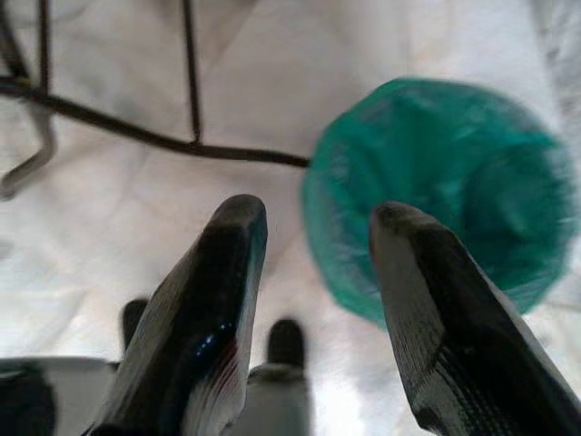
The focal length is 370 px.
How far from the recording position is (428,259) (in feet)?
0.217

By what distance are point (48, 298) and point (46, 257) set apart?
76 millimetres

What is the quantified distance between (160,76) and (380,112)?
1.866 feet

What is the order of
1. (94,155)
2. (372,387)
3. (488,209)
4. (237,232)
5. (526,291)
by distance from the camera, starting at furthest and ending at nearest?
(94,155) → (372,387) → (488,209) → (526,291) → (237,232)

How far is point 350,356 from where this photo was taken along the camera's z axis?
0.632 m

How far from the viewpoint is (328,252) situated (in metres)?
0.415

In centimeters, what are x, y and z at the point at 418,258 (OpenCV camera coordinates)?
(2.4, 0.8, 6.8)

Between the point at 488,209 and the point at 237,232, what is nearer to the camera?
the point at 237,232

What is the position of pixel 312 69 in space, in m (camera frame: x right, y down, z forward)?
(0.048, -0.311, 0.781)

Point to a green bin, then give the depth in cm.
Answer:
(455,190), 54.1 cm

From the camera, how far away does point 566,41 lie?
0.745 meters

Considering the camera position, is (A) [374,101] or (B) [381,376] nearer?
(A) [374,101]

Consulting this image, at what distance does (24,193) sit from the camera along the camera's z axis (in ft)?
2.358

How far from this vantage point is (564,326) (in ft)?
2.055

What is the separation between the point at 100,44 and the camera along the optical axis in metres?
0.823

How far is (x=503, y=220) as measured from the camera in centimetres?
45.4

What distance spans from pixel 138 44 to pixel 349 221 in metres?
0.702

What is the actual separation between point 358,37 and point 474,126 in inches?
18.30
